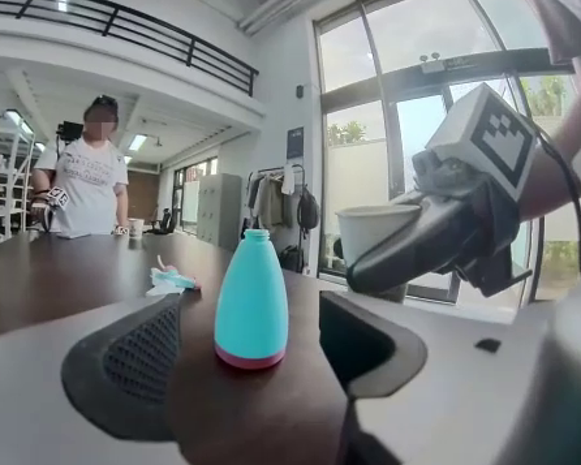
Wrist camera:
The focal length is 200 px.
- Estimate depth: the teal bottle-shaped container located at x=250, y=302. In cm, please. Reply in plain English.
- Its depth is about 18 cm.
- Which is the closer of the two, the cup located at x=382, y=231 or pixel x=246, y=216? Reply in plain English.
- The closer one is the cup located at x=382, y=231.
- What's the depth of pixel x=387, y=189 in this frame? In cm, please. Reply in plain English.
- Looks like 236 cm.
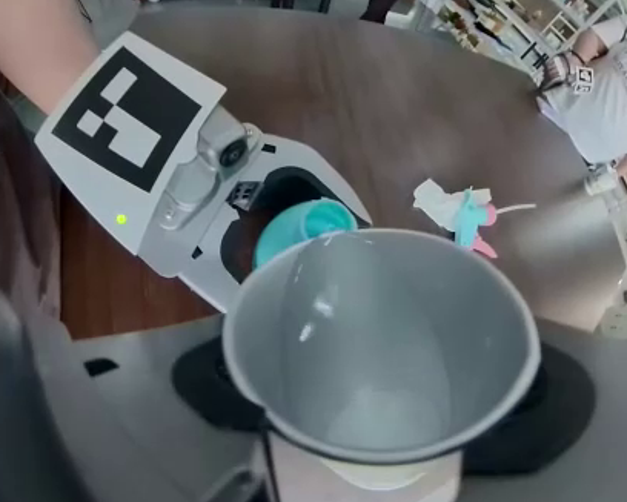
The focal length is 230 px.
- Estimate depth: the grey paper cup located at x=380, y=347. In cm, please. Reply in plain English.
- Its depth is about 11 cm.
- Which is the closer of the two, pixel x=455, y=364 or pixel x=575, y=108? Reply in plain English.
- The closer one is pixel x=455, y=364.
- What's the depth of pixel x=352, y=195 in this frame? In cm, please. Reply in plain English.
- Looks like 18 cm.
